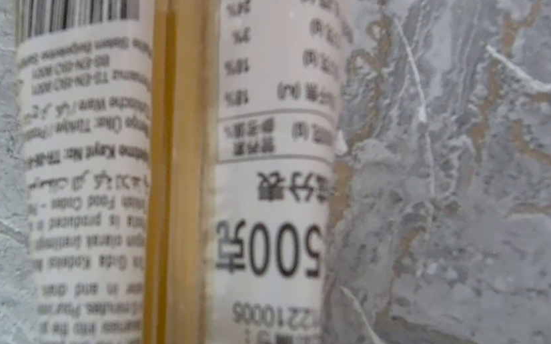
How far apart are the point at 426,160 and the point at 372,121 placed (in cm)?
1.5

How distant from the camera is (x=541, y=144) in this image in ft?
0.400

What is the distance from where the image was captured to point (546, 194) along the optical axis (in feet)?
0.396

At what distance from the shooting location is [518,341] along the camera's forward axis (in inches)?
4.61

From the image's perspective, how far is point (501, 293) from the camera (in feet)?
0.387

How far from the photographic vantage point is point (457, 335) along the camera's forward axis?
0.116m

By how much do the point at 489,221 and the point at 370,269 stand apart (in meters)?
0.029

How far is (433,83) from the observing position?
0.402 feet

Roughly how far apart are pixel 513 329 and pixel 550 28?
0.068 meters

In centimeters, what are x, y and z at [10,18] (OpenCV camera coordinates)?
(-7.9, -4.3, 12.0)

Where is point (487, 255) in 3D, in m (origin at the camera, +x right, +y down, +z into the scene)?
(0.048, 0.019, 0.119)

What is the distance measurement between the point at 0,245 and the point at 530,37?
0.146 m

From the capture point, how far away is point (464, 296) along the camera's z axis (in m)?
0.117

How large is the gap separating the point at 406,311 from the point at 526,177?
4.1cm

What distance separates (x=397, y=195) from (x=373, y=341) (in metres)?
0.034

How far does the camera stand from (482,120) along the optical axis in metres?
0.122

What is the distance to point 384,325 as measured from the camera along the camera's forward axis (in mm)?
116

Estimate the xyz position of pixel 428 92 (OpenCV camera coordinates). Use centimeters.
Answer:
(3.6, -1.8, 12.2)
